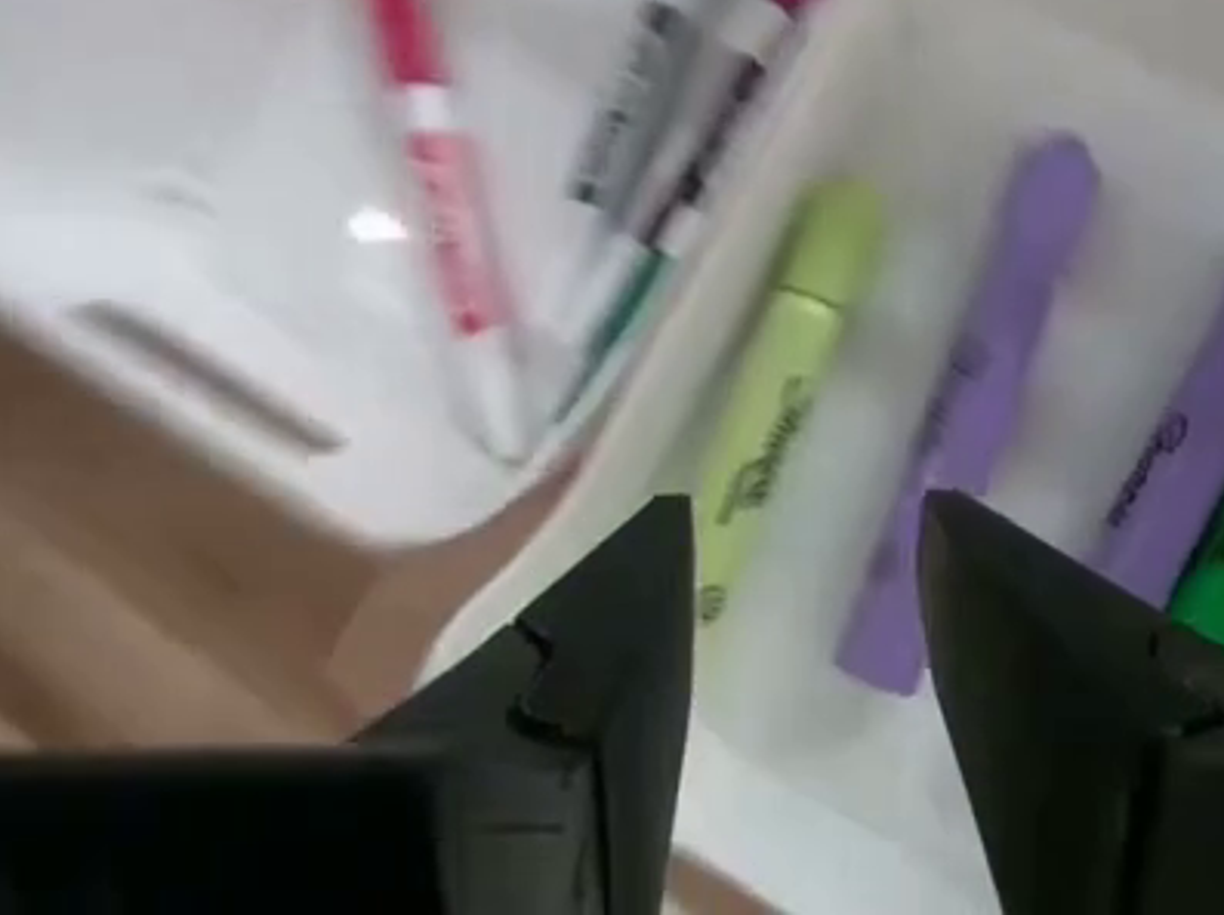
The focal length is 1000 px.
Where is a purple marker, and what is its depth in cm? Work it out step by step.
Location: (1055, 177)
Endpoints: (874, 686), (1072, 139)
Size in the image = √((1072 - 874)² + (686 - 139)²) = 582 px
True size ≈ 11.9 cm
Depth = focal length × true size / size in the image = 1000 × 11.9 / 582 = 20.4 cm
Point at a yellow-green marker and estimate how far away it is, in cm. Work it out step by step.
Location: (837, 232)
Endpoints: (735, 385), (806, 413)
Size in the image = √((806 - 735)² + (413 - 385)²) = 76 px
True size ≈ 1.6 cm
Depth = focal length × true size / size in the image = 1000 × 1.6 / 76 = 21.1 cm
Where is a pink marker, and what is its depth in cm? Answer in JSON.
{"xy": [405, 26], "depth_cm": 24.0}
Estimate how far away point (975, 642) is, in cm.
8.6
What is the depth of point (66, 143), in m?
0.205
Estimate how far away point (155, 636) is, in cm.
24.5
